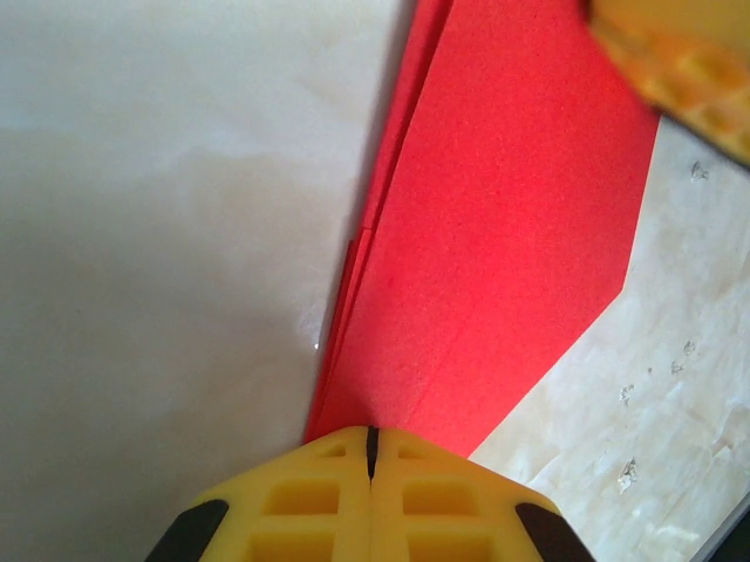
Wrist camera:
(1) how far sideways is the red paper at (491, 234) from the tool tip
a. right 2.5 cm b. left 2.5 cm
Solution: a
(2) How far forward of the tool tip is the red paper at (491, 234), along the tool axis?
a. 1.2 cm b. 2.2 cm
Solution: b
